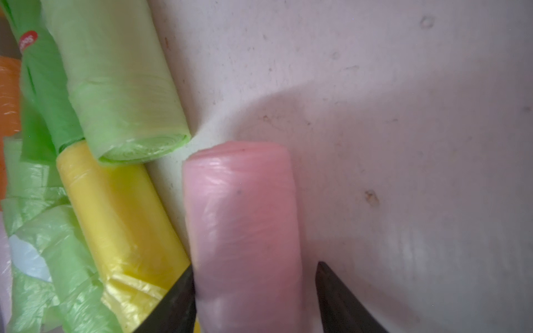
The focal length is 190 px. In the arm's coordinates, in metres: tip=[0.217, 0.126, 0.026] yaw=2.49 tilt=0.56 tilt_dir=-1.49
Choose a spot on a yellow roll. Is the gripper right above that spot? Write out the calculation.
Yellow roll: at (135, 247)
Where the gripper would land: (258, 272)
Error right in the picture: about -0.074 m
Error up in the picture: about 0.004 m
Picture right, in the arm's axes = (cos(yaw), sin(yaw)) = (cos(2.49), sin(2.49)) = (-0.795, 0.606)
Picture up, in the arm's axes = (-sin(yaw), cos(yaw)) = (-0.606, -0.795)
Move = error right * picture right + error up * picture up = -0.074 * (-0.795, 0.606) + 0.004 * (-0.606, -0.795) = (0.056, -0.048) m
Goal = tip + move = (0.217, 0.126) + (0.056, -0.048) = (0.273, 0.078) m
Length of the move = sqrt(0.056^2 + (-0.048)^2) = 0.074 m
Lined up (within 0.02 m)? 0.074 >= 0.02, so no
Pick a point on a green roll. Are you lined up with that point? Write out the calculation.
Green roll: at (123, 94)
Where the gripper would land: (258, 272)
Error right in the picture: about -0.064 m
Error up in the picture: about 0.083 m
Picture right, in the arm's axes = (cos(yaw), sin(yaw)) = (cos(2.49), sin(2.49)) = (-0.795, 0.606)
Picture up, in the arm's axes = (-sin(yaw), cos(yaw)) = (-0.606, -0.795)
Move = error right * picture right + error up * picture up = -0.064 * (-0.795, 0.606) + 0.083 * (-0.606, -0.795) = (0.001, -0.105) m
Goal = tip + move = (0.217, 0.126) + (0.001, -0.105) = (0.218, 0.021) m
Length of the move = sqrt(0.001^2 + (-0.105)^2) = 0.105 m
Lined up (within 0.02 m)? 0.105 >= 0.02, so no
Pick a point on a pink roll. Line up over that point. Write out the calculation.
Pink roll: at (230, 258)
Where the gripper would land: (258, 272)
Error right in the picture: about -0.002 m
Error up in the picture: about 0.019 m
Picture right, in the arm's axes = (cos(yaw), sin(yaw)) = (cos(2.49), sin(2.49)) = (-0.795, 0.606)
Picture up, in the arm's axes = (-sin(yaw), cos(yaw)) = (-0.606, -0.795)
Move = error right * picture right + error up * picture up = -0.002 * (-0.795, 0.606) + 0.019 * (-0.606, -0.795) = (-0.010, -0.016) m
Goal = tip + move = (0.217, 0.126) + (-0.010, -0.016) = (0.207, 0.110) m
Length of the move = sqrt((-0.010)^2 + (-0.016)^2) = 0.019 m
Lined up before the move (within 0.02 m)? 0.019 < 0.02, so yes
